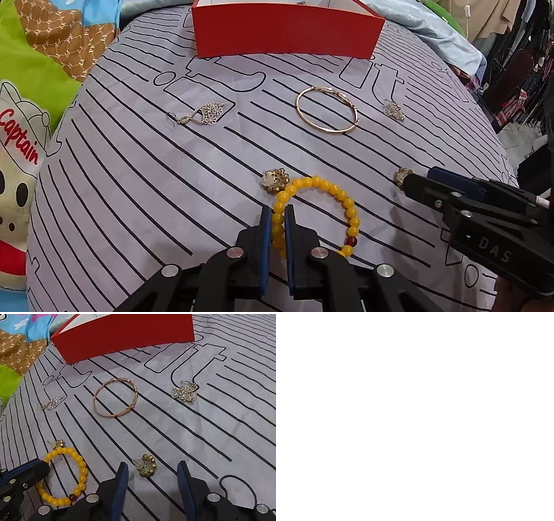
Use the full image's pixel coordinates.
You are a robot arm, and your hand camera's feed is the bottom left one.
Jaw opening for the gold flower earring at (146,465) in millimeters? 17 mm
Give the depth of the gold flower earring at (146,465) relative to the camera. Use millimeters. 135 mm
